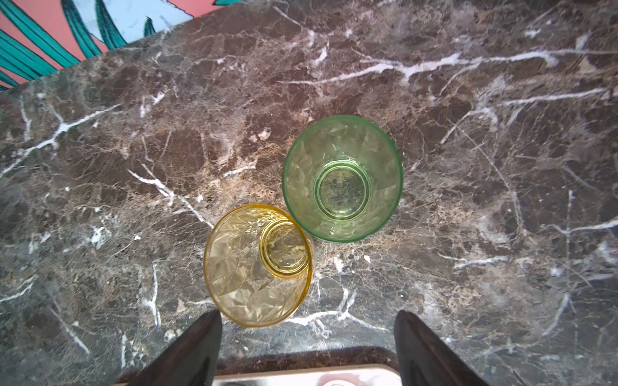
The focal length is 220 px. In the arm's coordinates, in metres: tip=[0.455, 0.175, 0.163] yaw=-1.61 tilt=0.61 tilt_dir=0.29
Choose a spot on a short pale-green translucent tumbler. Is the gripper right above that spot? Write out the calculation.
Short pale-green translucent tumbler: at (342, 184)
Going straight down, the gripper lands at: (333, 263)
Error right in the picture ~ 0.012 m
Error up in the picture ~ 0.082 m
Picture right, in the arm's axes = (cos(yaw), sin(yaw)) = (cos(-1.61), sin(-1.61)) = (-0.039, -0.999)
Picture up, in the arm's axes = (-sin(yaw), cos(yaw)) = (0.999, -0.039)
Move = error right * picture right + error up * picture up = 0.012 * (-0.039, -0.999) + 0.082 * (0.999, -0.039) = (0.081, -0.015) m
Goal = tip + move = (0.455, 0.175) + (0.081, -0.015) = (0.536, 0.160) m
Distance to move = sqrt(0.081**2 + (-0.015)**2) = 0.082 m
Lined up (within 0.02 m)? 0.082 >= 0.02, so no
